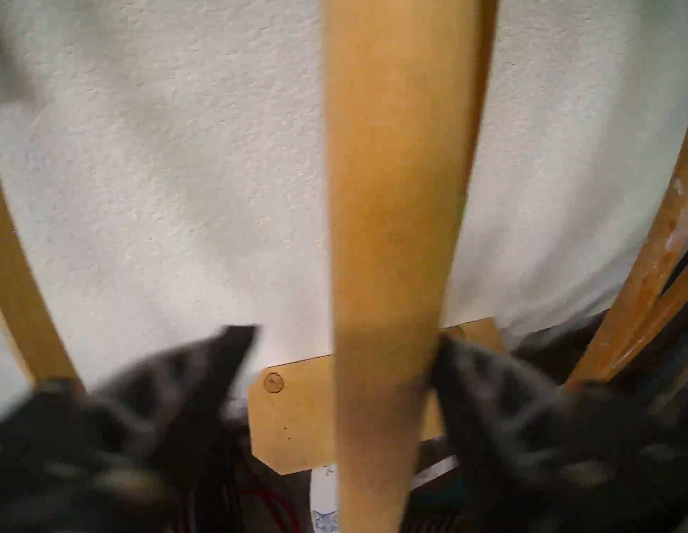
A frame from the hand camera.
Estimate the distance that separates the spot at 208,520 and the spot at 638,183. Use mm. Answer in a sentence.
The real-world distance between the spot at 208,520 and the spot at 638,183 is approximately 719 mm.
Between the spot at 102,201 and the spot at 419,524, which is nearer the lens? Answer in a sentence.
Measured from the camera, the closer of the spot at 419,524 and the spot at 102,201 is the spot at 102,201.
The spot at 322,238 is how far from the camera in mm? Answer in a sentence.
From where the picture was taken, the spot at 322,238 is about 309 mm away.
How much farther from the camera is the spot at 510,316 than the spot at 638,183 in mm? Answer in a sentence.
The spot at 510,316 is farther from the camera than the spot at 638,183 by 196 mm.
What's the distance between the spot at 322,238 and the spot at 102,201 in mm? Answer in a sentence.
Measured in 3D, the distance from the spot at 322,238 to the spot at 102,201 is 181 mm.
